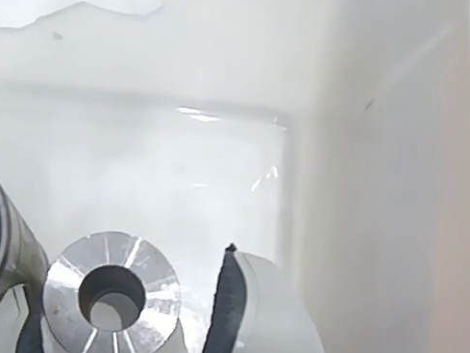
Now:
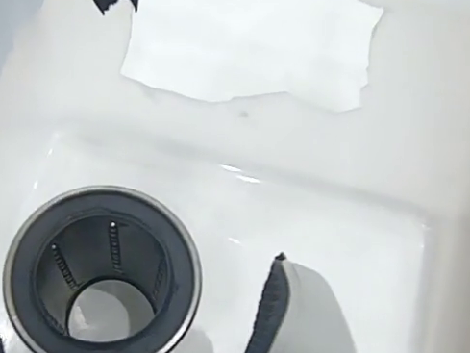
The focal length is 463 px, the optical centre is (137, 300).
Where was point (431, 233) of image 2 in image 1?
[289, 134]
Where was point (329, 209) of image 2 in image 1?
[181, 126]
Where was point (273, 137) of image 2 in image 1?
[99, 57]
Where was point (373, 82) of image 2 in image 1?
out of view
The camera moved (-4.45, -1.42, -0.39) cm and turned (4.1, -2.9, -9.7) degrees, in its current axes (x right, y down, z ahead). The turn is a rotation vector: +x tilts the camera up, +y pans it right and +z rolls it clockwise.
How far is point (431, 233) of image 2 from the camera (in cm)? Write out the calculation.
In image 1: (289, 134)
Lens distortion: too large to triangulate
Depth ≈ 19.3 cm
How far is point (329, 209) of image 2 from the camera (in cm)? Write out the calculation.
In image 1: (181, 126)
Lens distortion: small
Without the rotation = (181, 126) rotated by (-4.1, 2.9, 9.7) degrees = (229, 173)
Disparity in x = 229 − 329 = -100 px
Pixels from centre = 229 − 137 = 92 px
Depth = (focal length × move right − pixels from centre × move ahead) / disparity = (463 × (-4.45) − 92 × (-0.39)) / (-100) = (-2060.35 − (-35.88)) / (-100) = -2024.47 / (-100) = 20.2 cm
